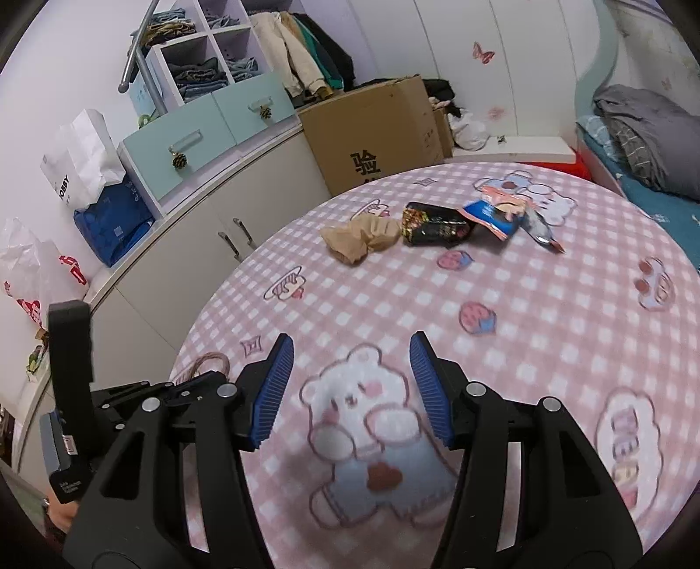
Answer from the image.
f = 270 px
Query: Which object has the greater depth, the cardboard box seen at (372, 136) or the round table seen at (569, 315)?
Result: The cardboard box
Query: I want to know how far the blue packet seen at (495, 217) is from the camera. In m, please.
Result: Approximately 0.220 meters
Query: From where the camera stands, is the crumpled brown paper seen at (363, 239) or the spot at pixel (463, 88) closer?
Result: The crumpled brown paper seen at (363, 239)
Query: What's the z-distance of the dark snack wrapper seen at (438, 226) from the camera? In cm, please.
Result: Approximately 24.6 centimeters
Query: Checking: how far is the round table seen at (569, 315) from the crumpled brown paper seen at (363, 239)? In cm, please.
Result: Approximately 19.7 centimeters
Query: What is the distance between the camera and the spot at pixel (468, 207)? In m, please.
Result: Approximately 0.229 meters
